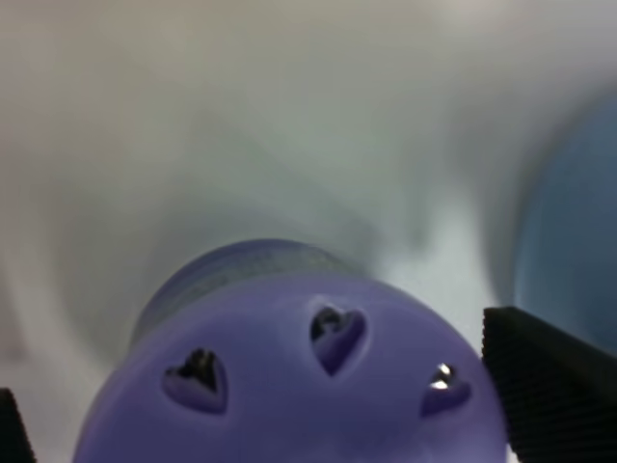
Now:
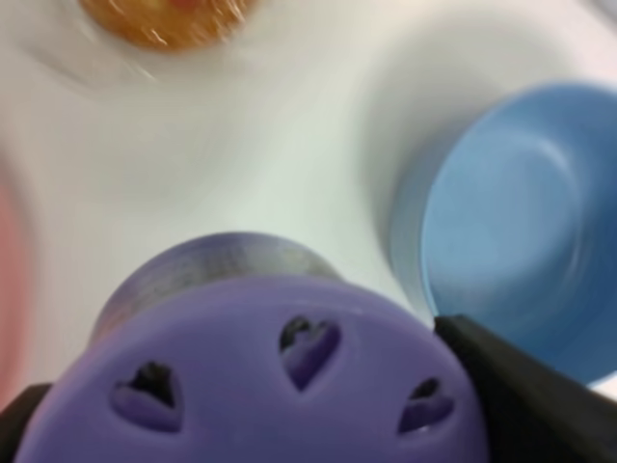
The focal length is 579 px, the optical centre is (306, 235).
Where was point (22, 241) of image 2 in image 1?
out of view
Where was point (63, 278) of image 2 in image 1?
out of view
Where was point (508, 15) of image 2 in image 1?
out of view
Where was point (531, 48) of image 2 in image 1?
out of view
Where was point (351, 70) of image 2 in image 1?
out of view
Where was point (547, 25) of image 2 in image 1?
out of view
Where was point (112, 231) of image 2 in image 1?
out of view
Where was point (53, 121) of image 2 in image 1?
out of view
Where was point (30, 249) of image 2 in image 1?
out of view
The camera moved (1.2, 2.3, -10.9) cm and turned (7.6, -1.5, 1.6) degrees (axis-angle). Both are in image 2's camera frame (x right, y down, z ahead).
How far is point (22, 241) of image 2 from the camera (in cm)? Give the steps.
Match in image 1: out of view, so can't triangulate
Estimated depth ≈ 23.2 cm
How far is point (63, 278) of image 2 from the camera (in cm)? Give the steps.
Match in image 1: out of view, so can't triangulate
Estimated depth ≈ 23.5 cm
